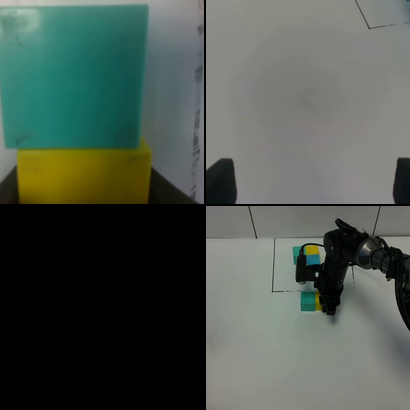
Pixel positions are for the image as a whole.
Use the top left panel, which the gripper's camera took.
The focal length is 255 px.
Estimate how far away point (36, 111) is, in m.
0.077
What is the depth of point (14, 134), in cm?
7.9
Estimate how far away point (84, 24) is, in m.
0.069
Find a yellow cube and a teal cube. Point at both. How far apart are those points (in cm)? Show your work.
Yellow cube: pixel (83, 177), depth ~ 8.3 cm
Teal cube: pixel (70, 77), depth ~ 7.4 cm
Difference in the image plane ~ 3.1 cm
Depth difference = 8.3 - 7.4 = 0.9 cm
Straight-line distance = sqrt(difference in the image plane**2 + depth difference**2) = sqrt(3.1**2 + 0.9**2) = 3.2 cm
